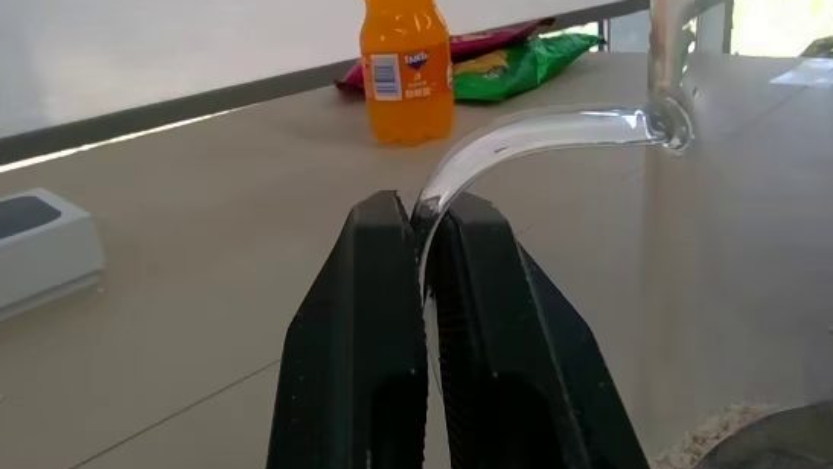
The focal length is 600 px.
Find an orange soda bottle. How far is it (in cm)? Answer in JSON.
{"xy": [401, 25], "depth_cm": 40.7}
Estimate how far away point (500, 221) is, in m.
0.079
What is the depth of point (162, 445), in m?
0.180
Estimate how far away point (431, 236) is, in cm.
8.3
